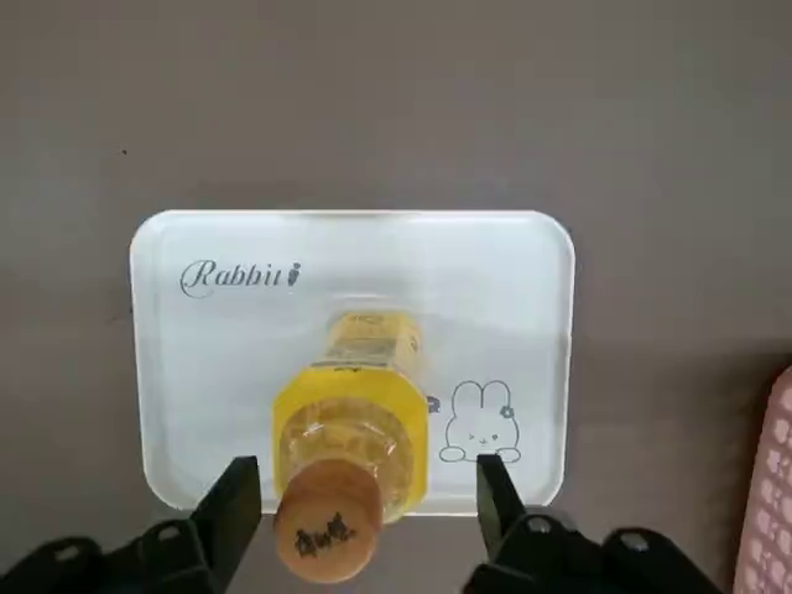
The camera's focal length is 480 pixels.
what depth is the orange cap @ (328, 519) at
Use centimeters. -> 13.0 cm.
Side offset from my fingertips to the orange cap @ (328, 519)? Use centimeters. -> Best guess: 1.0 cm left.
